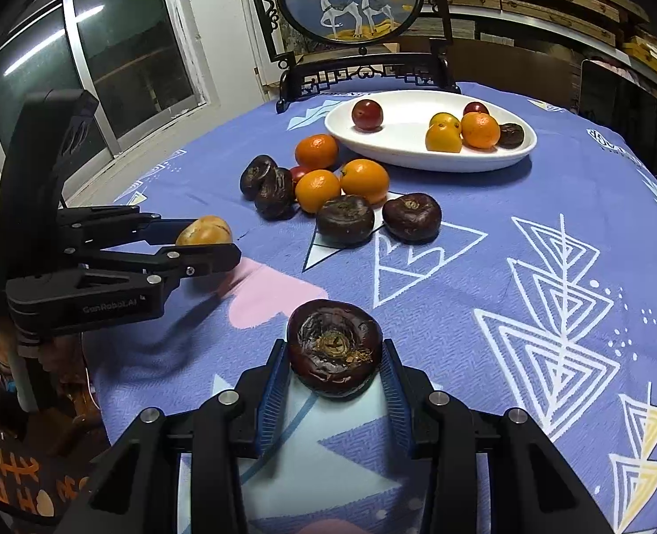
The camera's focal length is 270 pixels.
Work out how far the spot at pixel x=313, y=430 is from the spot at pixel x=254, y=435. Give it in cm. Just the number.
6
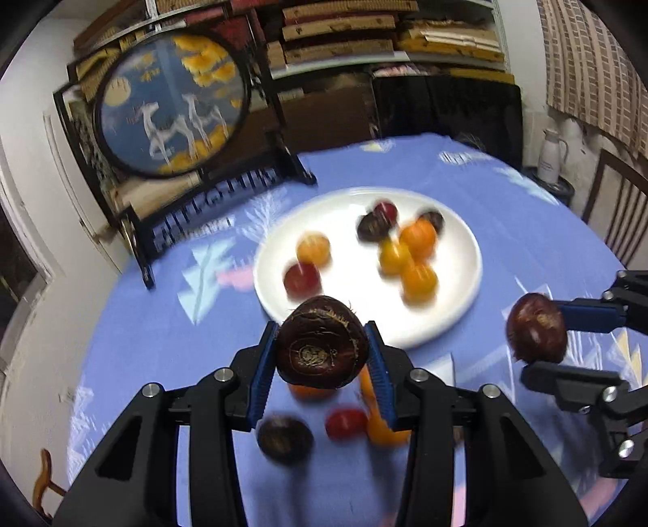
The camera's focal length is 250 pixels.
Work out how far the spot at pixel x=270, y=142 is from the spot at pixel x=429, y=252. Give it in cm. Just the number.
39
